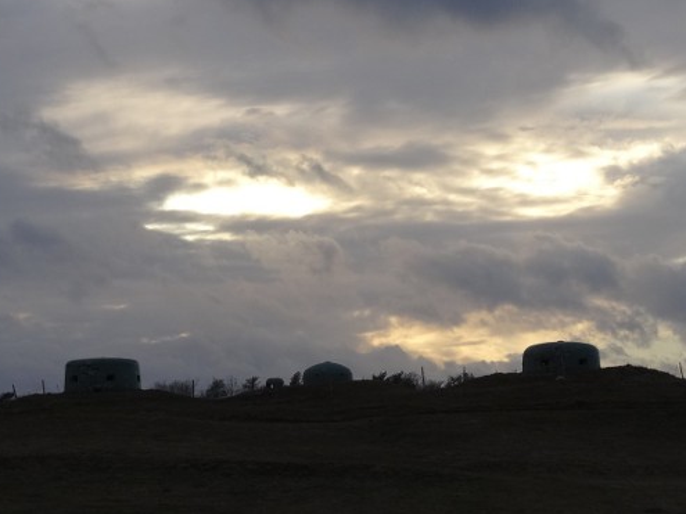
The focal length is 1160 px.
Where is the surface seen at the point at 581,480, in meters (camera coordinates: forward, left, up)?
(30.59, -6.22, -5.82)

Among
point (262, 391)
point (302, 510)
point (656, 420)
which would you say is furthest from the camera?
point (262, 391)

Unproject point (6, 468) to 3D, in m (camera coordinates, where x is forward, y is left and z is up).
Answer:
(33.18, 9.66, -6.08)

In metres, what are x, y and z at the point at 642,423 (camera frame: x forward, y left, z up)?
(39.61, -10.10, -5.62)

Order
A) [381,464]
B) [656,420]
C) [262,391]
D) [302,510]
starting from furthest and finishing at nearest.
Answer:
[262,391], [656,420], [381,464], [302,510]

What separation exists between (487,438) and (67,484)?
13801 millimetres

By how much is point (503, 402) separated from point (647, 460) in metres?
13.2

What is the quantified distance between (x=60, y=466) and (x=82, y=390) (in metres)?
27.6

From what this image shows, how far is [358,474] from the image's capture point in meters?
30.8

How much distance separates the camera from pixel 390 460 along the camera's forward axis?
111 ft

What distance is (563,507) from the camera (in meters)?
25.6

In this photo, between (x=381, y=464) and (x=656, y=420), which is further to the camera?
(x=656, y=420)

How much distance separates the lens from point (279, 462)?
33.0m

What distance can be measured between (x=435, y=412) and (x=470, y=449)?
9.31 meters

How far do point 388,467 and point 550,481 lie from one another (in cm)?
434

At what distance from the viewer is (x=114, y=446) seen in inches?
1421

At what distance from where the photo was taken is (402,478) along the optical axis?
3018cm

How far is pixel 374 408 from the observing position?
4851 cm

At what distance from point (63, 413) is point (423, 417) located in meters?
14.5

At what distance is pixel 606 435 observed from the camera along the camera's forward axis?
38.0 meters

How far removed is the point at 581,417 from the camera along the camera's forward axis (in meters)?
40.8

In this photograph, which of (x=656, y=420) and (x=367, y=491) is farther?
(x=656, y=420)
